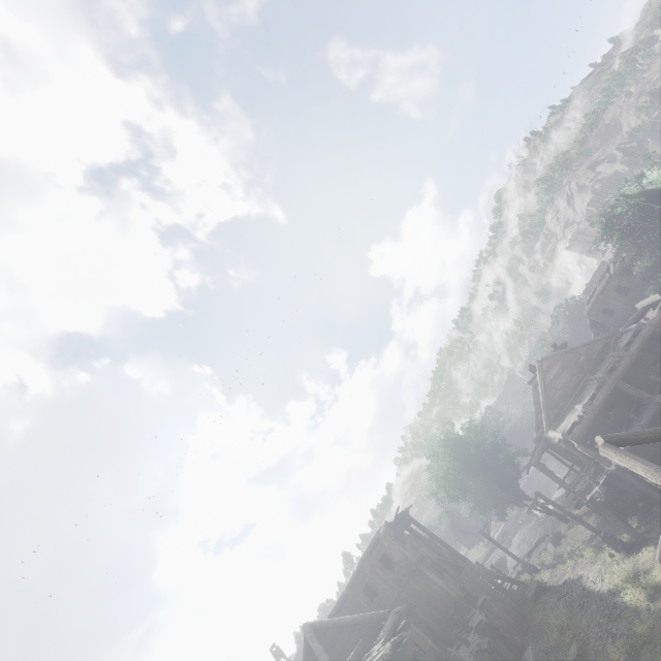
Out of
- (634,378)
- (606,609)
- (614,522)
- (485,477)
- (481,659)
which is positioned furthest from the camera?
(485,477)

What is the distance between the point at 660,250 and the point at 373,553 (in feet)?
102

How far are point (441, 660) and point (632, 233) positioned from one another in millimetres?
31894

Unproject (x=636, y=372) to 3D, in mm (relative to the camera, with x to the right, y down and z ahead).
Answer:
(20240, 2765, 21844)

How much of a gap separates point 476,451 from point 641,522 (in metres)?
15.9

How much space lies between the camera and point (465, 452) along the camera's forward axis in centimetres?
3247

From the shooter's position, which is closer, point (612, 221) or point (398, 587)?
point (398, 587)

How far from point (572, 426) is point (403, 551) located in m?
14.2

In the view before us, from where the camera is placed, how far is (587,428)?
20.3 metres

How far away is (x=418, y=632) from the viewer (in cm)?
1694

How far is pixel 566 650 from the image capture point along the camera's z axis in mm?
16156

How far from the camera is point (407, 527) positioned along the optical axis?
26281 millimetres

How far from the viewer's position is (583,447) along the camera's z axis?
65.6 feet

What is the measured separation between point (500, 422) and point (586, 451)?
54417 millimetres

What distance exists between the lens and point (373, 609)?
21828 millimetres

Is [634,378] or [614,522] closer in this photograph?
[614,522]

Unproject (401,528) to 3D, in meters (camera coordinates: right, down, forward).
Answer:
(5.33, 14.91, 24.92)

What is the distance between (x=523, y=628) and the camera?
2012 centimetres

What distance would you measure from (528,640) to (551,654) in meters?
3.54

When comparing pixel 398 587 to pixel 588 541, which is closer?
pixel 398 587

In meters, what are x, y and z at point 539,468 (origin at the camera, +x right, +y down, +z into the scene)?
(16.60, 10.94, 26.23)

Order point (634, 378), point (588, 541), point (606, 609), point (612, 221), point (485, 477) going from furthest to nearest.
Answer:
point (485, 477)
point (612, 221)
point (588, 541)
point (634, 378)
point (606, 609)

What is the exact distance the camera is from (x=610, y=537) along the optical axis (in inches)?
736
